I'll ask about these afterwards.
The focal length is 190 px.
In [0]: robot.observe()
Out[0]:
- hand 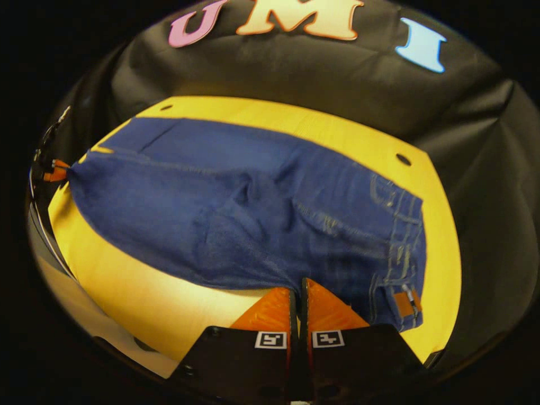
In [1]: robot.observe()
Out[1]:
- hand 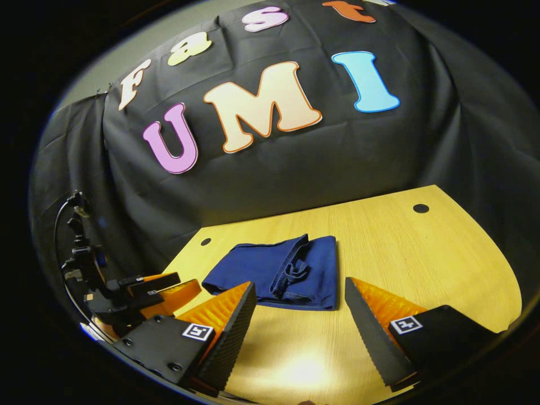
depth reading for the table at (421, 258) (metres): 0.296
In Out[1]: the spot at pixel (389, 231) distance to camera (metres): 0.433
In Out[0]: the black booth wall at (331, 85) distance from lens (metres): 0.425
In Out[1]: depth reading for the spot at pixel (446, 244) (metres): 0.282
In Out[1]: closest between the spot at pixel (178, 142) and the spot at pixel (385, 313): spot at pixel (385, 313)
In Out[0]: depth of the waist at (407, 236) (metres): 0.238
